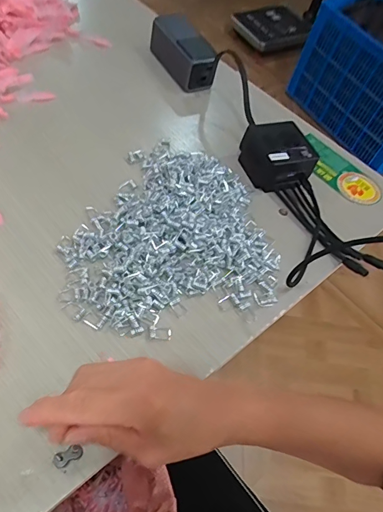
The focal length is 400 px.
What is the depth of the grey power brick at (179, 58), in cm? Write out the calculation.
Endpoints: (155, 18), (211, 85)
Physical span: about 13.6 cm
Apparent span = sqrt((211 - 155)^2 + (85 - 18)^2) = 87 px
Distance from the camera = focal length * physical span / apparent span = 400 * 13.6 / 87 = 62.5 cm
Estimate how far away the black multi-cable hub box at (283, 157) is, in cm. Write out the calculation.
Endpoints: (238, 157), (318, 157)
Physical span: about 10.6 cm
Apparent span = 318 - 238 = 80 px
Distance from the camera = focal length * physical span / apparent span = 400 * 10.6 / 80 = 53.0 cm
